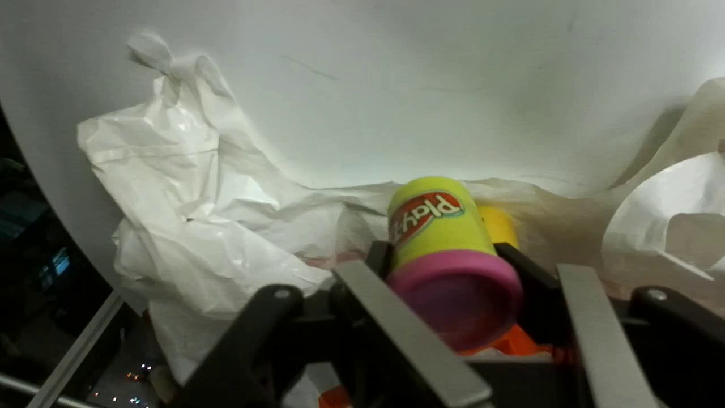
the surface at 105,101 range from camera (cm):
24.8
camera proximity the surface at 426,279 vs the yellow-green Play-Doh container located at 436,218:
surface at 426,279
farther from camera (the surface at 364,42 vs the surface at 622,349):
surface at 364,42
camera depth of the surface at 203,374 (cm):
8.3
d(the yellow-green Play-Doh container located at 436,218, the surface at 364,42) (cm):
9.3
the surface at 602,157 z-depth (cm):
20.4
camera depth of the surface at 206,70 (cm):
21.2
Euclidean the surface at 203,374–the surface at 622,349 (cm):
8.7
